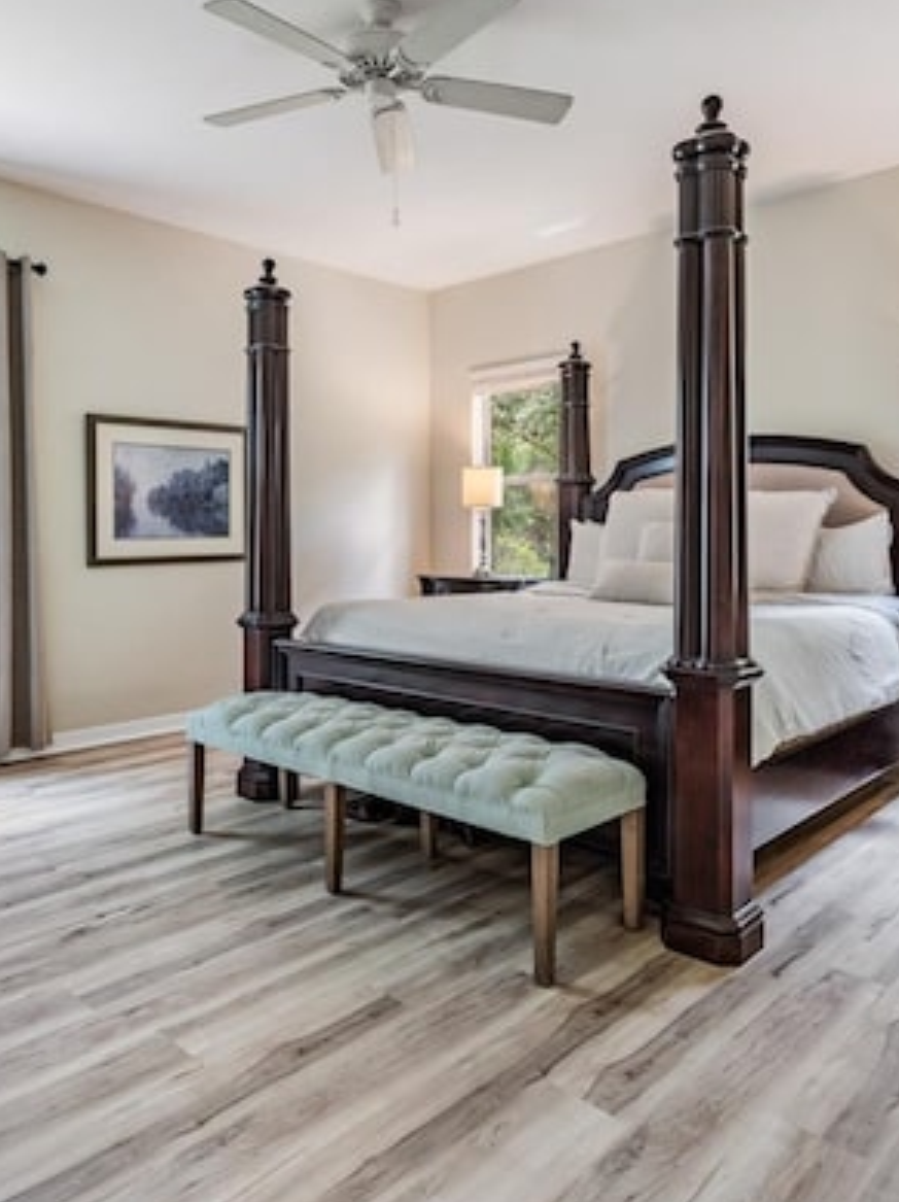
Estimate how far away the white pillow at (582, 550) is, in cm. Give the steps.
Opposite edges: (587, 521), (581, 589)
True size ~ 37.4 cm
Size in pixels = sqrt((587 - 581)**2 + (589 - 521)**2) = 68 px
Focal length ~ 950 px
Distance from the camera = focal length * true size / size in pixels = 950 * 37.4 / 68 = 522.5 cm
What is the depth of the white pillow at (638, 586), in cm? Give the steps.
Opposite edges: (591, 587), (675, 593)
True size ~ 36.4 cm
Size in pixels = sqrt((675 - 591)**2 + (593 - 587)**2) = 84 px
Distance from the camera = focal length * true size / size in pixels = 950 * 36.4 / 84 = 411.7 cm
